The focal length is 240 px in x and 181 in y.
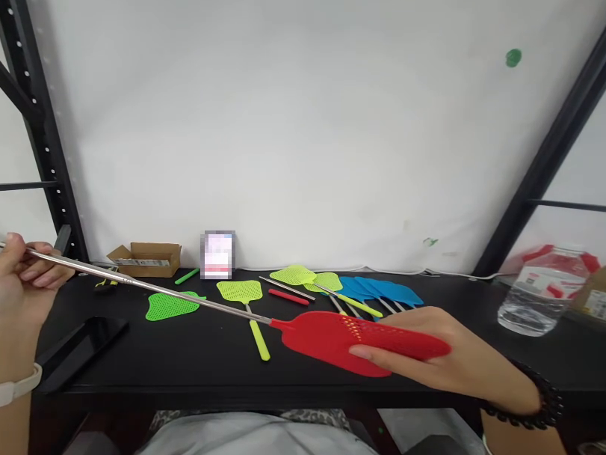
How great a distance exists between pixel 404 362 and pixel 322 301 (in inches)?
14.28

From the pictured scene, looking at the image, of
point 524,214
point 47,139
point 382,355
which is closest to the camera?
point 382,355

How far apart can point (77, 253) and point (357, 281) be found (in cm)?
74.6

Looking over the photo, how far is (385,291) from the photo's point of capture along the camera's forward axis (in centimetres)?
61.5

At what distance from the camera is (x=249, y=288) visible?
53.9cm

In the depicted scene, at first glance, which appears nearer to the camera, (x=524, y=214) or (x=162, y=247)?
(x=162, y=247)

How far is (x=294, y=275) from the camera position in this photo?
0.629 meters

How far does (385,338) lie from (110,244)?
694mm

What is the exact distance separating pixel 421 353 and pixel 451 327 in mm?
31

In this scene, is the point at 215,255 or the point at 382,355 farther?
the point at 215,255

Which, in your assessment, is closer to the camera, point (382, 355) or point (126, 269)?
point (382, 355)

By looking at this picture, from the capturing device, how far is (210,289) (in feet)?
1.699

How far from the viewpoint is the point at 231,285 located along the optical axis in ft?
1.785

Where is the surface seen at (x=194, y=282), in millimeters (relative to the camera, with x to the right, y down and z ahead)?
(-271, 183, 545)

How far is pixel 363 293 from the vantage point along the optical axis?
1.945ft

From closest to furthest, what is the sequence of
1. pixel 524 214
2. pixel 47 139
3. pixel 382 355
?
pixel 382 355 → pixel 47 139 → pixel 524 214

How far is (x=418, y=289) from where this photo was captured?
2.877 ft

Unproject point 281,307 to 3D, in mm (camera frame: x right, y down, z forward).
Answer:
(-48, 217, 483)

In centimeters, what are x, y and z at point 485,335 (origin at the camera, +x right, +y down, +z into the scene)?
(58.7, 47.6, 92.4)

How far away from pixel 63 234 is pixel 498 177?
3.659ft

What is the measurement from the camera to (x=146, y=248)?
0.577 meters

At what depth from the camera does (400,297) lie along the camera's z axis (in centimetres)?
59.8

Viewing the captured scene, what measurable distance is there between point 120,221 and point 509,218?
103.8 centimetres
